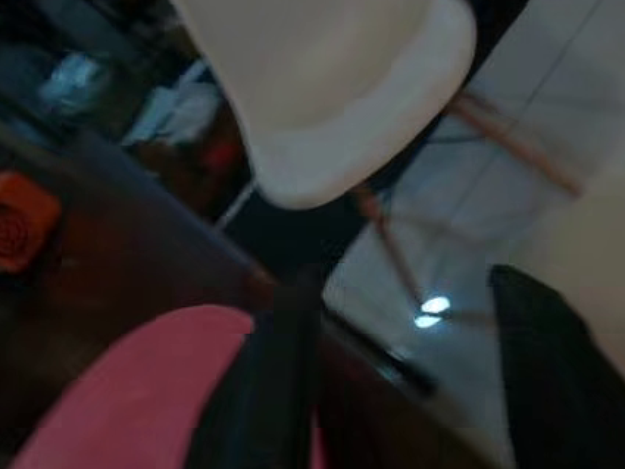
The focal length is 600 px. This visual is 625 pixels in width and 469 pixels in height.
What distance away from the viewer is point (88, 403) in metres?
0.279

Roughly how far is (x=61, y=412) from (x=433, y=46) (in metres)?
0.728

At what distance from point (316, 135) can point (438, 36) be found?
0.246 meters

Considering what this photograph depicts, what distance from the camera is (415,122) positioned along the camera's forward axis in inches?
32.22

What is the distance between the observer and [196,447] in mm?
80

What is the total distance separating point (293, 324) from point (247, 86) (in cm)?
98.3

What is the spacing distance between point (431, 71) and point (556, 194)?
1.165ft

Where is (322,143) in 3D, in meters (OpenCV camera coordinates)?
(0.016, -0.144, 0.935)

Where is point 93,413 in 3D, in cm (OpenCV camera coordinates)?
(-9.9, 8.1, 27.6)

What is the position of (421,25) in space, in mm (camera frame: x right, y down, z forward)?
(166, -320, 887)

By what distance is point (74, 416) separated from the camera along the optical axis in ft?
0.919

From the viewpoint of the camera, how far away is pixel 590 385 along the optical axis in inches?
2.96

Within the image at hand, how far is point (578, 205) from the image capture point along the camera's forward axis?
3.177ft

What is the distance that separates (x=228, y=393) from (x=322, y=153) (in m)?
0.846

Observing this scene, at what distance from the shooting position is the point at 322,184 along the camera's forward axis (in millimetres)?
862

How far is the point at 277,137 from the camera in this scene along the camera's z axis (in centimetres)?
100.7

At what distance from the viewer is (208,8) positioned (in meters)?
1.003
